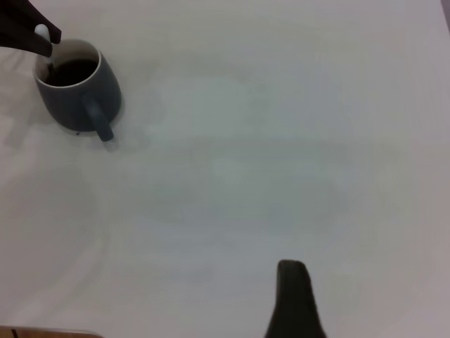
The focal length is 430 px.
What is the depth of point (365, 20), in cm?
66.4
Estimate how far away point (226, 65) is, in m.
0.617
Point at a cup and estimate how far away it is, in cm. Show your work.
Location: (85, 105)
Edges: (48, 110), (114, 74)
Apparent span = √((114 - 48)² + (110 - 74)²) = 75 px
Real span ≈ 9.2 cm
Depth = focal length · real span / apparent span = 430 · 9.2 / 75 = 52.7 cm
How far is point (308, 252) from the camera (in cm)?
48.0
